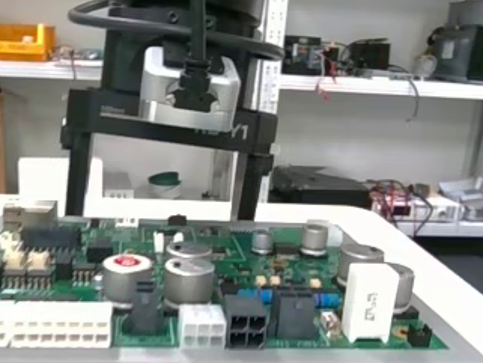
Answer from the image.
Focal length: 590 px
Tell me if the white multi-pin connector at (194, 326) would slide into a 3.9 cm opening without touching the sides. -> yes
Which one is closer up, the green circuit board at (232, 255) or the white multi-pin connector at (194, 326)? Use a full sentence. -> Of the two, the green circuit board at (232, 255) and the white multi-pin connector at (194, 326), the one nearest the camera is the white multi-pin connector.
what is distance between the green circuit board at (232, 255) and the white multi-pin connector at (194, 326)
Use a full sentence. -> The Euclidean distance from the green circuit board at (232, 255) to the white multi-pin connector at (194, 326) measures 9.4 cm.
